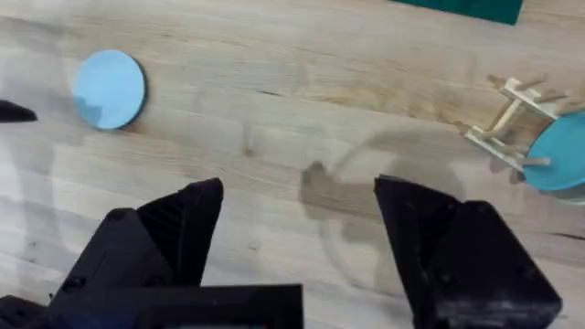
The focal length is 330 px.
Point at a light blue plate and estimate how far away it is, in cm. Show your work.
Pixel: (108, 90)
Edge pixels: (109, 50), (109, 129)
Span in the image = 129 - 50 = 79 px
True span ~ 11.4 cm
Depth = focal length * true span / span in the image = 330 * 11.4 / 79 = 47.6 cm
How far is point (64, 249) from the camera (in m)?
0.505
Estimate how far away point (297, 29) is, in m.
0.443
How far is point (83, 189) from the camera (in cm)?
49.9
